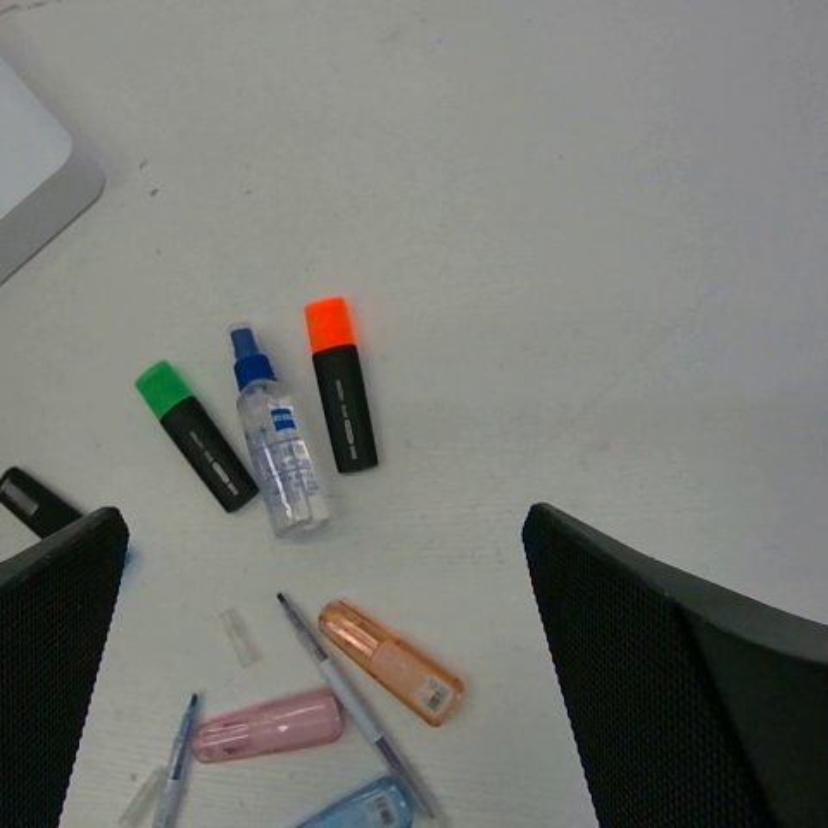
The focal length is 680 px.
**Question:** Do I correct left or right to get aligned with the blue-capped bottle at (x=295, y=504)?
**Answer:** Left.

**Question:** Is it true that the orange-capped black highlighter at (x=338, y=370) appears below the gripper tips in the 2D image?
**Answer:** No.

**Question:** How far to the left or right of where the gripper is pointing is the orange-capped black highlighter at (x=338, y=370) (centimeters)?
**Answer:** Around 0.6 centimetres right.

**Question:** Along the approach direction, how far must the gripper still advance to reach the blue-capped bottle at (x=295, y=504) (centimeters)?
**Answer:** 12.2 centimetres forward.

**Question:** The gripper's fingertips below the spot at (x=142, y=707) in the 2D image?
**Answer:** No.

